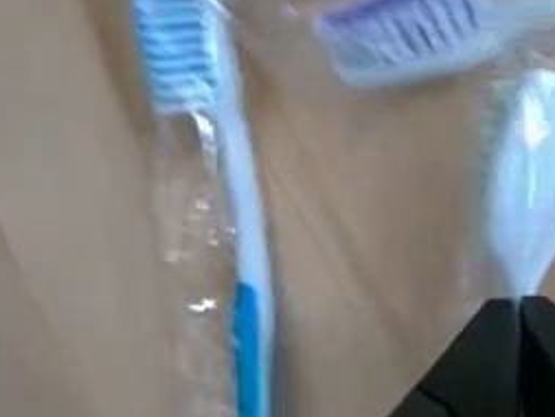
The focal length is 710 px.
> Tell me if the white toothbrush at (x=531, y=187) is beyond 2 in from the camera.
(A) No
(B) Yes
B
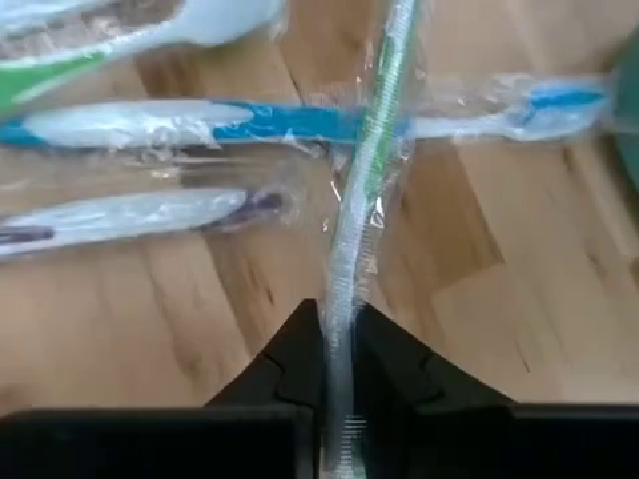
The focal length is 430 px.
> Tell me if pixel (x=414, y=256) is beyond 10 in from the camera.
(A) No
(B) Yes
A
